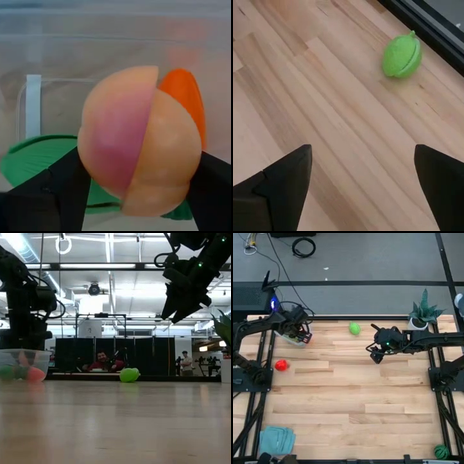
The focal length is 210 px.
What is the peach-coloured toy fruit at (132, 134)'s position relative to the fingertips, in the tool frame? Reply in plain English.
To land the fingertips on the peach-coloured toy fruit at (132, 134), translate the gripper 0.4 centimeters left, 2.4 centimeters up and 2.9 centimeters back.
